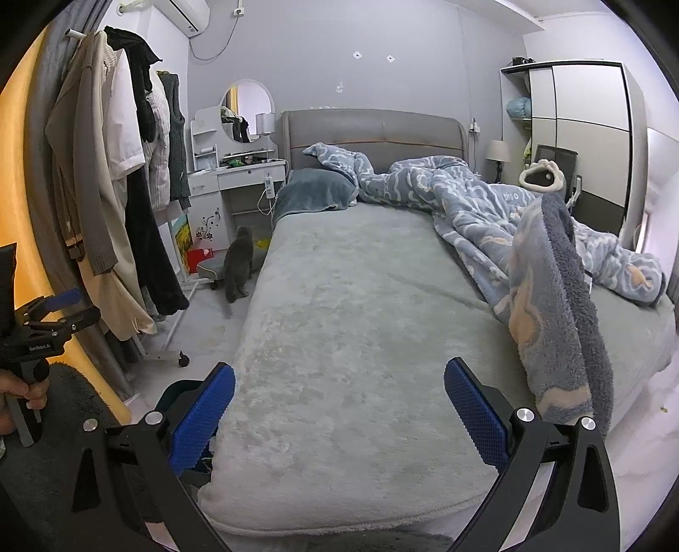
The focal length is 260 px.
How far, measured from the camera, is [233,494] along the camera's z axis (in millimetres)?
177

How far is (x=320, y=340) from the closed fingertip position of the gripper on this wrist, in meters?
0.266

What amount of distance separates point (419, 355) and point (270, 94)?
212.6 cm

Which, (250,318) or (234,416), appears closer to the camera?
(234,416)

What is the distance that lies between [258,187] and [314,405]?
6.048 feet

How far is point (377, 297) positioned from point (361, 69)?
2102mm

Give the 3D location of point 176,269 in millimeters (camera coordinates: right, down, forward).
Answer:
(-1038, -109, 1433)

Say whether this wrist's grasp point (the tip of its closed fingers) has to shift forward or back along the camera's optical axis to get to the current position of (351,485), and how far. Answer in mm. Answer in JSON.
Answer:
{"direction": "forward", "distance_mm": 63}

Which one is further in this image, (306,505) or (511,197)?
(511,197)

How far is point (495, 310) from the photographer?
0.410m

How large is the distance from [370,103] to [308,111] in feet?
1.717

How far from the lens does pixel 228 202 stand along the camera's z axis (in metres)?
1.793

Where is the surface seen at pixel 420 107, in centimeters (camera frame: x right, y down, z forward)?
(70.1, -153.7, 177.8)

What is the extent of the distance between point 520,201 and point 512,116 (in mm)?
1655

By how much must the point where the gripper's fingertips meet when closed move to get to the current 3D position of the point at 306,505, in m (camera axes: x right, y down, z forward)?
(-0.031, 0.162, 0.045)

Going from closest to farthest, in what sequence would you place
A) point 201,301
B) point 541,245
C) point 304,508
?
point 304,508, point 541,245, point 201,301

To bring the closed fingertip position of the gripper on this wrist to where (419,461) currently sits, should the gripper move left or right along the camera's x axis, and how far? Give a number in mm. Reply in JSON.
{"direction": "right", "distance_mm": 78}

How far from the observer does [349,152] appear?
1.580m

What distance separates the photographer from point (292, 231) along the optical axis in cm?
91.3

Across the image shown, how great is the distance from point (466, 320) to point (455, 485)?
28.8 centimetres

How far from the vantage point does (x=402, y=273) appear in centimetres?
58.1

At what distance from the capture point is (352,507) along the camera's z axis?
172 mm

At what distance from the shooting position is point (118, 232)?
51.3cm

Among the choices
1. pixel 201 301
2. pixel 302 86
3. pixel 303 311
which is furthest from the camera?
pixel 302 86

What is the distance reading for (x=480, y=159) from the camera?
2.033 metres

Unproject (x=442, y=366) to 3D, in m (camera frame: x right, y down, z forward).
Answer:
(0.141, 0.109, 0.323)

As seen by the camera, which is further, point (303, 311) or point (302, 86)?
point (302, 86)
